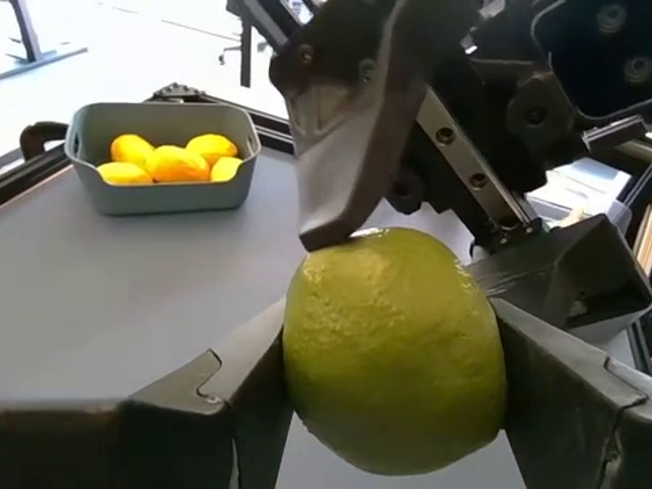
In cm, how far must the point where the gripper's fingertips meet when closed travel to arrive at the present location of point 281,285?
37.7

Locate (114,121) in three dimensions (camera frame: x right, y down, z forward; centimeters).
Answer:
(-26.7, -15.6, 57.1)

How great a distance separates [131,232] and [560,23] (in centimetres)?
48.1

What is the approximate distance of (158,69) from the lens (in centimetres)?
317.2

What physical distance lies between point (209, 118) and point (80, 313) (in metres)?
0.308

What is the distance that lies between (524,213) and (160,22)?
429.3 centimetres

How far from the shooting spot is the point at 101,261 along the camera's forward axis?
470 millimetres

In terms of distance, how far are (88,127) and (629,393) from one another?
24.37 inches

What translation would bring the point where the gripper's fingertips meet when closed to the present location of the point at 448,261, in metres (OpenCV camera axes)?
(0.010, -0.017, -0.017)

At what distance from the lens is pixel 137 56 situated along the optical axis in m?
3.270

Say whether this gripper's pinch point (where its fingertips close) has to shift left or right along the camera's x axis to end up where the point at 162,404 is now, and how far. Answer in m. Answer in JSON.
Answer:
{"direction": "left", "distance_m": 0.038}

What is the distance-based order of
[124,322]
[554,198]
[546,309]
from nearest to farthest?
[546,309]
[124,322]
[554,198]

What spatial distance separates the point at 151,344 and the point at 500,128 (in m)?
0.360

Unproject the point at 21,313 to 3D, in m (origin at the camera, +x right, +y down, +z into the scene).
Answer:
(-0.275, 0.062, 0.407)

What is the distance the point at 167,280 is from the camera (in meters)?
0.461

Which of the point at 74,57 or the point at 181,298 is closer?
the point at 181,298

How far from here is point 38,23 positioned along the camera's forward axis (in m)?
3.324

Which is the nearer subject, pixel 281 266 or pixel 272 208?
pixel 281 266

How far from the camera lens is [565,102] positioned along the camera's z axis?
5.35 inches

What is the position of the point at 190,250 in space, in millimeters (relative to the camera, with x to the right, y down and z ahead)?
(-150, 7, 500)

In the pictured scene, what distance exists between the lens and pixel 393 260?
0.087 m

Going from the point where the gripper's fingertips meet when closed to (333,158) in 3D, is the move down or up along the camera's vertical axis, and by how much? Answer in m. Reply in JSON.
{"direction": "up", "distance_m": 0.039}

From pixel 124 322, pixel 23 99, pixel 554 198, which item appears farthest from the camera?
pixel 23 99

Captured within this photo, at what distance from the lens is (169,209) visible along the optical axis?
534mm

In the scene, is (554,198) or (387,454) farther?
(554,198)

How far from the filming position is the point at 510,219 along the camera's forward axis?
152 millimetres

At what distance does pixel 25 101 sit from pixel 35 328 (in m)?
2.797
